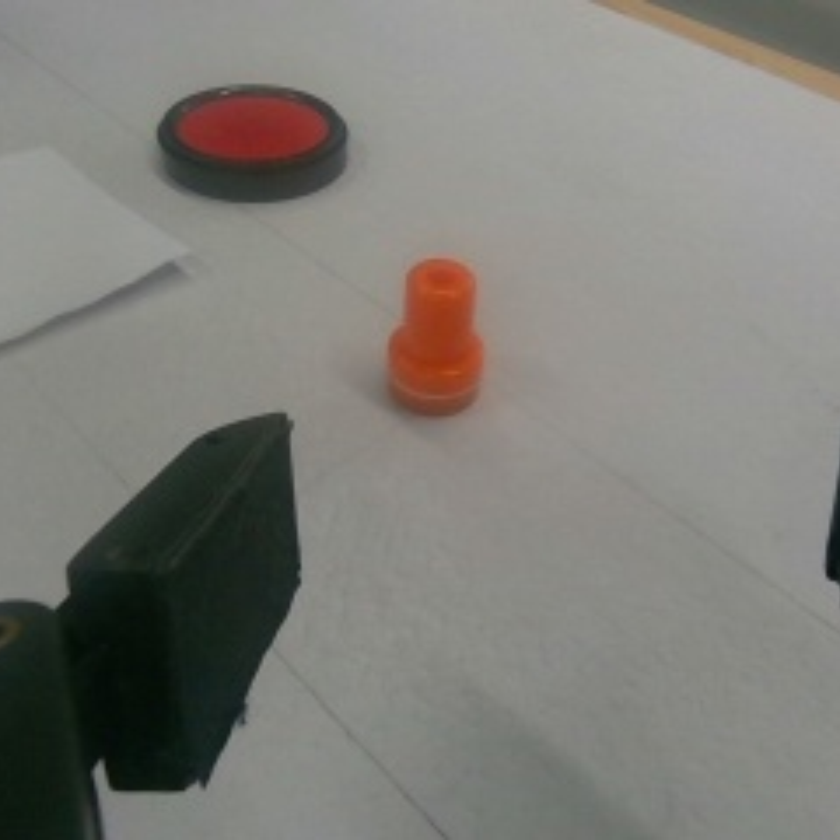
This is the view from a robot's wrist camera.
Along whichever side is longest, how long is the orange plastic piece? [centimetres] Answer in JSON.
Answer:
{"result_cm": 4.0}
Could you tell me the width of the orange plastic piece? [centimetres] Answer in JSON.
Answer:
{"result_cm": 2.3}
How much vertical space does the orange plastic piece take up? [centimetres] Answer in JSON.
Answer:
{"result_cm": 3.7}
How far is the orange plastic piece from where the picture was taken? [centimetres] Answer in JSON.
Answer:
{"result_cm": 19.7}
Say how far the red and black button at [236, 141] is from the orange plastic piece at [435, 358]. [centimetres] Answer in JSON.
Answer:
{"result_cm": 14.2}
